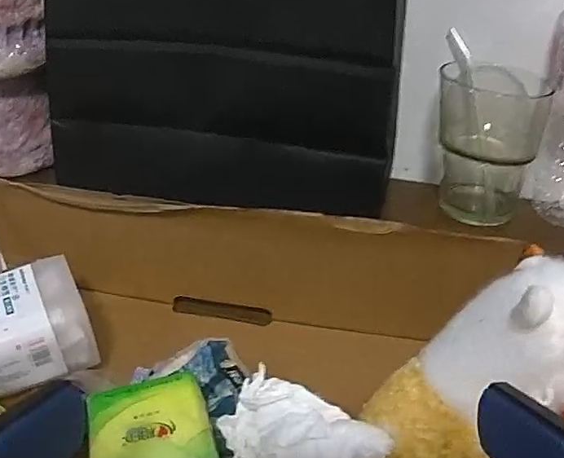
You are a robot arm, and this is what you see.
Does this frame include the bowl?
Nope.
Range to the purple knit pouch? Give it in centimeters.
Purple knit pouch not visible.
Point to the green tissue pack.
x=152, y=451
